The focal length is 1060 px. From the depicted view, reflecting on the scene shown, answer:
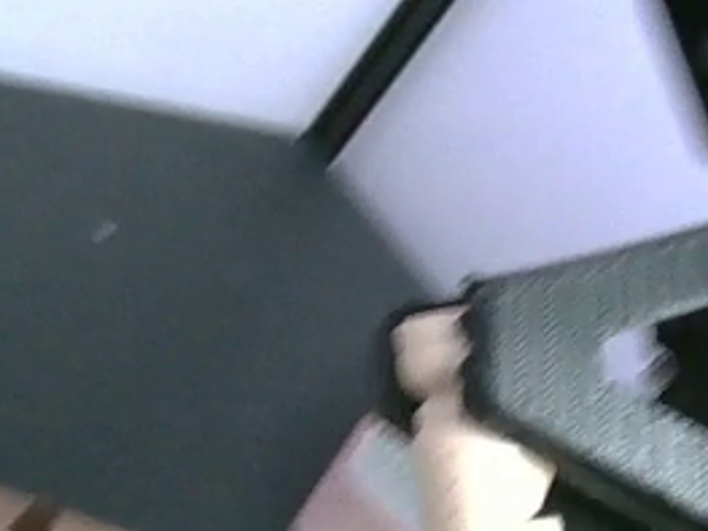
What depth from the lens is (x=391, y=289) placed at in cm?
83.4

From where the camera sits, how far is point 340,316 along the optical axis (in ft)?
2.458

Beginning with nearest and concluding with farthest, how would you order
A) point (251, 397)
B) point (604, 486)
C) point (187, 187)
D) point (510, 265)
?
point (604, 486)
point (251, 397)
point (187, 187)
point (510, 265)

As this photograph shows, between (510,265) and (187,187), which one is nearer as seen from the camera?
(187,187)

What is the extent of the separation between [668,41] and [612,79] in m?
0.666

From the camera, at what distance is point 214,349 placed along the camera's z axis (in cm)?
62.9

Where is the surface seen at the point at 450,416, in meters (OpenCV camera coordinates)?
(0.012, 0.019, 0.130)

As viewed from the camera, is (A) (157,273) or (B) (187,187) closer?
(A) (157,273)

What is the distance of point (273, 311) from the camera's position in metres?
0.702

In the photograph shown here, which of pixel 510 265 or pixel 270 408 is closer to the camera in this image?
pixel 270 408

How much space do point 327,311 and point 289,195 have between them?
14.1cm

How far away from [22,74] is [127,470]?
1.237 ft

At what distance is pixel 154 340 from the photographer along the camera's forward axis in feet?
1.965

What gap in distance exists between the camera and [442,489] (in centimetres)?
12.7

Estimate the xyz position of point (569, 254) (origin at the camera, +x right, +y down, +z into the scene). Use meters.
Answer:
(0.175, -0.008, 0.858)

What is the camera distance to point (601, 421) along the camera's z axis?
0.404 ft

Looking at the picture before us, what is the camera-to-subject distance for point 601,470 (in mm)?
123

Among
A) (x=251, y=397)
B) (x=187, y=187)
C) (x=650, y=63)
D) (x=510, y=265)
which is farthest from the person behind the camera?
(x=510, y=265)

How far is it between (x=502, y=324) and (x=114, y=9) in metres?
0.707

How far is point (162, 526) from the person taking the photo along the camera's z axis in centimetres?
49.4

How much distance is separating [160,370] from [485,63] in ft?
1.510

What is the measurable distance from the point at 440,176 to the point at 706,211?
243 millimetres

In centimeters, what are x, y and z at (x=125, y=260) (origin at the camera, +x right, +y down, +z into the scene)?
(-13.8, -0.3, 64.1)
